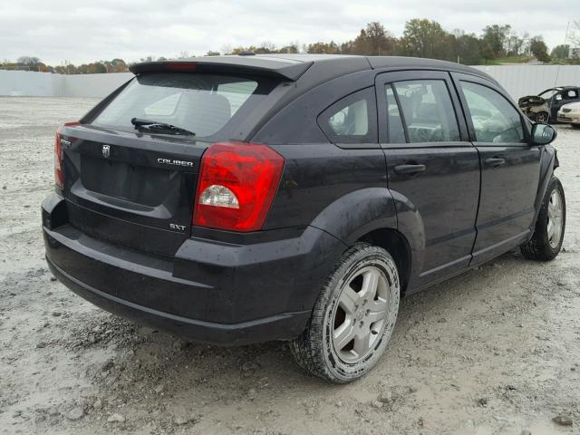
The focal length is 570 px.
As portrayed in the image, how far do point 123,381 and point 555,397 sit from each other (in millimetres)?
2288

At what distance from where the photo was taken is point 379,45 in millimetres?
62375

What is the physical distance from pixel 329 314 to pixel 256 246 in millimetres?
606

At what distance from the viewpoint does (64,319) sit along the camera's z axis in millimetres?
3842

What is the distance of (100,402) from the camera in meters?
2.87

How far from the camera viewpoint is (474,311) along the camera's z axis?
13.4 ft

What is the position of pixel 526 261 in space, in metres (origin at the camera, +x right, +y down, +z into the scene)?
(2.17, 0.40, 5.20)

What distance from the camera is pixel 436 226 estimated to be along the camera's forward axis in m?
3.46

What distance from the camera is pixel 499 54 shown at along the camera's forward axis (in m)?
70.1

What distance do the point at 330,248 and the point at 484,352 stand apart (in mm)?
1412

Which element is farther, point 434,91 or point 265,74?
point 434,91

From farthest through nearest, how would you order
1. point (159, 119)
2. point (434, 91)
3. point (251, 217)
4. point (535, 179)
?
1. point (535, 179)
2. point (434, 91)
3. point (159, 119)
4. point (251, 217)

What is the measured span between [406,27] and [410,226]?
2823 inches

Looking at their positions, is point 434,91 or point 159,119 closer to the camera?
point 159,119

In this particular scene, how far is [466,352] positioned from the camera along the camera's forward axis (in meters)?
3.45

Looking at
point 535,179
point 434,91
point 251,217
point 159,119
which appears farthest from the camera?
point 535,179

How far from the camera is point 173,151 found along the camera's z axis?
257 centimetres

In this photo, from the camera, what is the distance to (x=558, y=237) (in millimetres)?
5156

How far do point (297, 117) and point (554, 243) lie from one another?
11.3 ft

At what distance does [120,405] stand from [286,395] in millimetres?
846

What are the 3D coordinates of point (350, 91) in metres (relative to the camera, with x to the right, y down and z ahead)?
(0.32, -0.66, 2.96)

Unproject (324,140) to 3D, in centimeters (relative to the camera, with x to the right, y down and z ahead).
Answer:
(17, -38, 277)

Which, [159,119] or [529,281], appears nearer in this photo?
[159,119]
